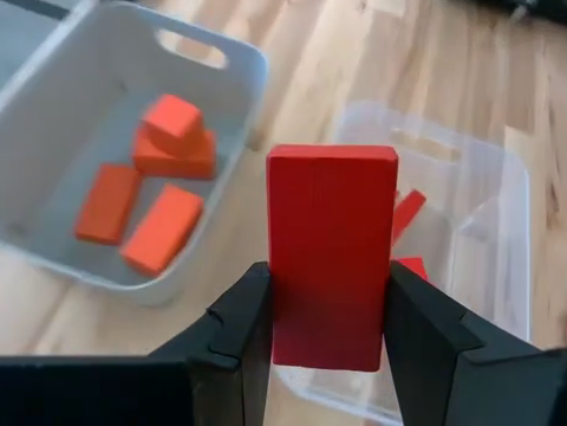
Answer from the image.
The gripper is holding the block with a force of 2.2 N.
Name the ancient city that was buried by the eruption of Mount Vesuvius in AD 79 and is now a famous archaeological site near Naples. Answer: The city was Pompeii.
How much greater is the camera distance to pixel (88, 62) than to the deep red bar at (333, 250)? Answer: Around 20.1 centimetres.
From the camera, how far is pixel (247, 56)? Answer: Around 29.1 centimetres.
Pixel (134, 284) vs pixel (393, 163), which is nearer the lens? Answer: Pixel (393, 163).
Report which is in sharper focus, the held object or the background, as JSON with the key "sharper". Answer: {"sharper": "held object"}
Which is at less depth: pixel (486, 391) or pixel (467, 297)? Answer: Pixel (486, 391).
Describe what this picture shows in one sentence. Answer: A dark gripper holds a red rectangular block above a wooden surface, with a grey bin of orange blocks on the left and a translucent bin containing red pieces on the right.
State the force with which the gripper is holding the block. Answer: The gripper is holding the block with a force of 2.2 N.
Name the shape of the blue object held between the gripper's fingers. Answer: It's red, not blue; a rectangular block.
